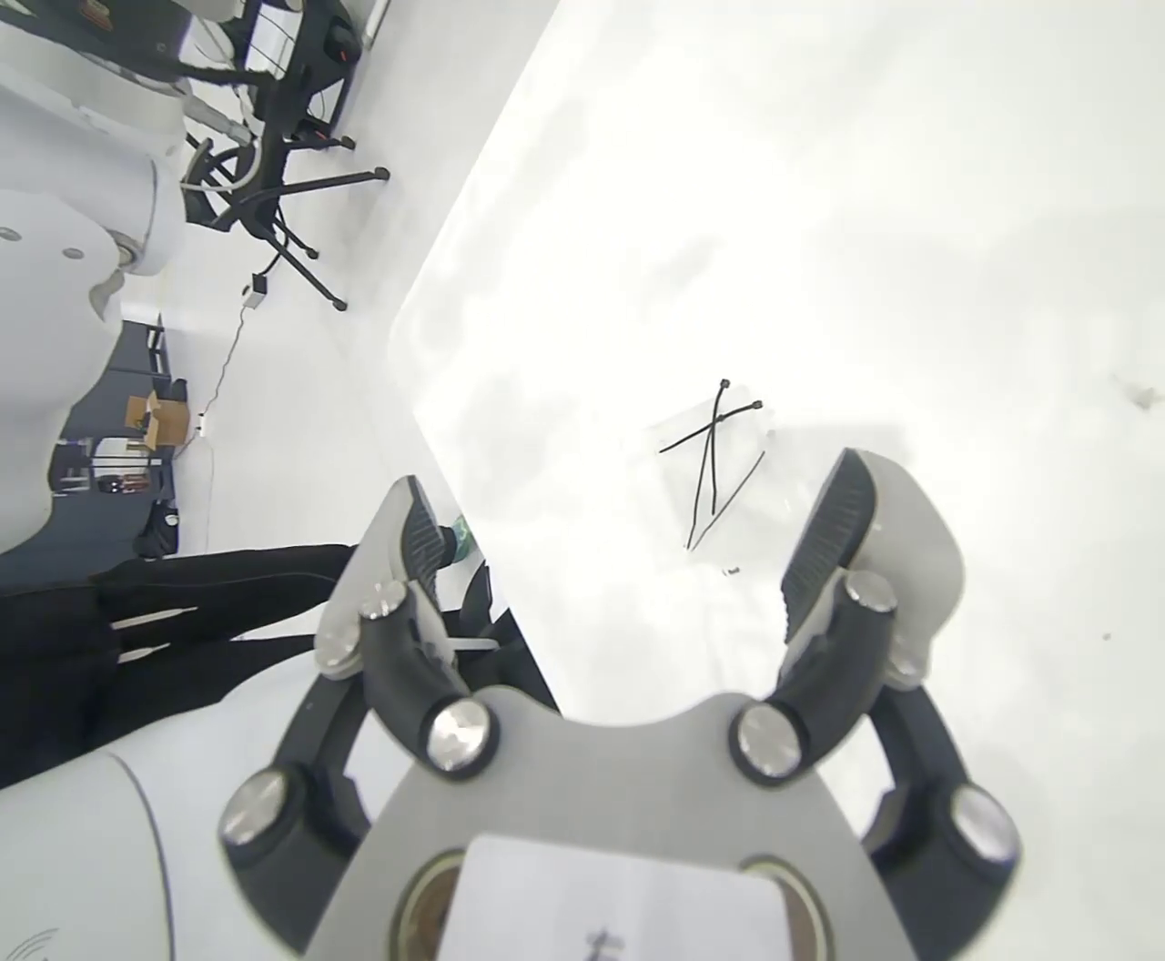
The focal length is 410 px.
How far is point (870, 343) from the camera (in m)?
0.23
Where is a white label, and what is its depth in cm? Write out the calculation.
Location: (528, 899)
Endpoints: (454, 898), (782, 898)
Apparent size = 782 - 454 = 328 px
Physical size ~ 3.5 cm
Distance = focal length * physical size / apparent size = 410 * 3.5 / 328 = 4.4 cm
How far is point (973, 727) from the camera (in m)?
0.20
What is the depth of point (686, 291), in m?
0.30
